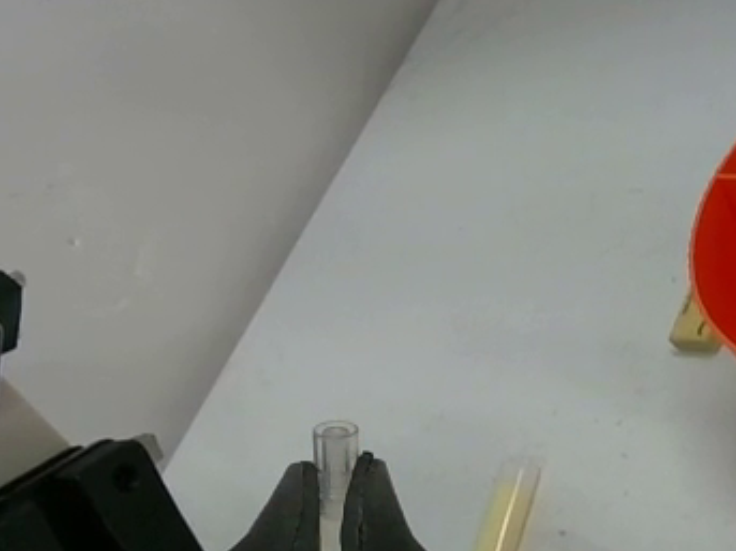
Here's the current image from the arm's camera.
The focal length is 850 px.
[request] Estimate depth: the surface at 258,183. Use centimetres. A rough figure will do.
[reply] About 84 cm.
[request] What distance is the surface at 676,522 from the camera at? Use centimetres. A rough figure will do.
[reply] About 36 cm.
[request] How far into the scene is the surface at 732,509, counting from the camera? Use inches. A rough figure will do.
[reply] About 14 in.
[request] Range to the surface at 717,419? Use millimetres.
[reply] About 377 mm.
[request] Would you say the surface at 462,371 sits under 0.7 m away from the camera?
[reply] Yes.
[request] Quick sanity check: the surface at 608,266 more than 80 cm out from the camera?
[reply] No.
